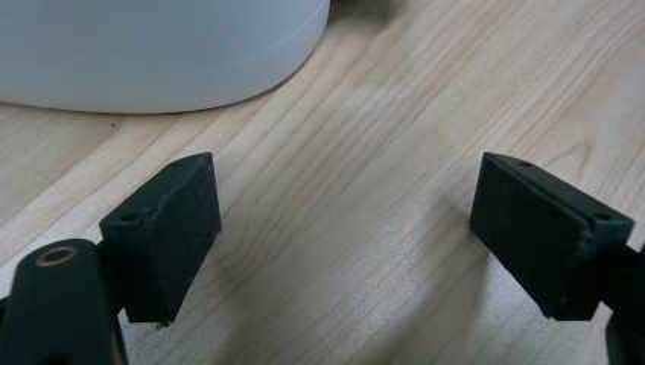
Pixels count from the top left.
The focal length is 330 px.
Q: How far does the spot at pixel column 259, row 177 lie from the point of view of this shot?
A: approx. 11cm
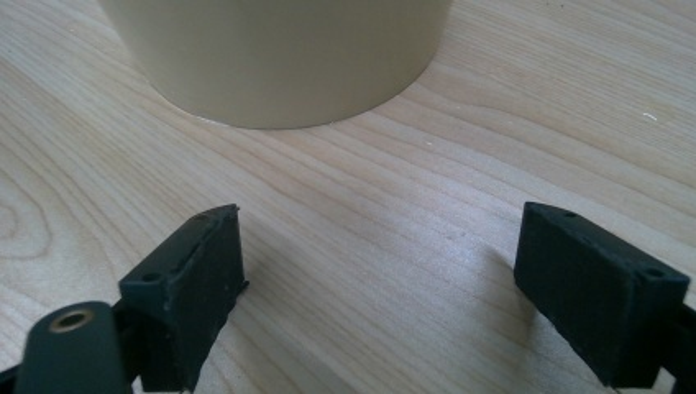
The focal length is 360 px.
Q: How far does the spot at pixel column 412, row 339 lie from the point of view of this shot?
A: approx. 9cm
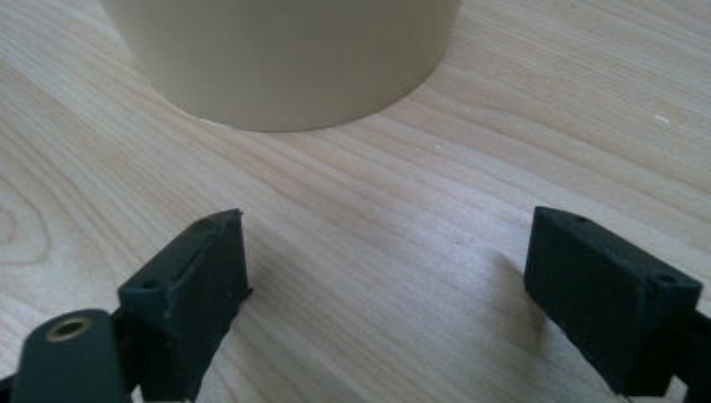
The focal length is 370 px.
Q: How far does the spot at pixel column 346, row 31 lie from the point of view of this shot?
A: approx. 10cm
